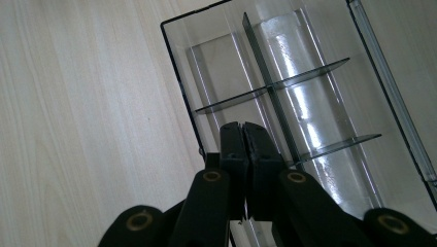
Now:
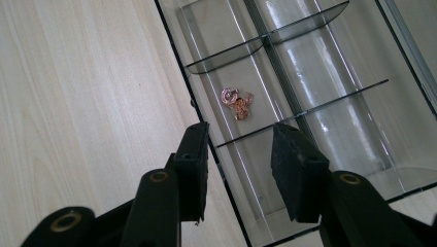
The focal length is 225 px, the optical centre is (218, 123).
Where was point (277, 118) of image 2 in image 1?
hidden
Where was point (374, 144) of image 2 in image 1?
[365, 188]
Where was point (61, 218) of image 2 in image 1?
on the gripper
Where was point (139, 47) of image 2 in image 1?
[150, 83]
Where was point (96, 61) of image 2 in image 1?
[108, 93]
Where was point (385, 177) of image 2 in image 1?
hidden
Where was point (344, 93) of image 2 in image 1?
[340, 139]
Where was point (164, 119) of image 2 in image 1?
[171, 154]
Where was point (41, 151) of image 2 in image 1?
[52, 178]
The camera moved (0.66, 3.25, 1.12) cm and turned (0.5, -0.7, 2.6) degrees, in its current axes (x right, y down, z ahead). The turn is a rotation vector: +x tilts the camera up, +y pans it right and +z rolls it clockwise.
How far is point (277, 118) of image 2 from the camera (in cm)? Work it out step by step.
Match in image 1: hidden, so can't triangulate
Depth by eye ≈ 17.2 cm
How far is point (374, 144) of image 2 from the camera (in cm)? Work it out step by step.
Match in image 1: (365, 188)
Lens distortion: small
Corrected for the turn = (365, 188) rotated by (-0.5, 0.7, -2.6) degrees = (372, 184)
Parallax in y = 184 - 144 = 40 px
Pixels from centre = 184 - 123 = 61 px
Depth = (focal length · move down - pixels from centre · move ahead) / parallax = (225 · 3.25 - 61 · 1.12) / 40 = (731.25 - 68.32) / 40 = 662.93 / 40 = 16.6 cm
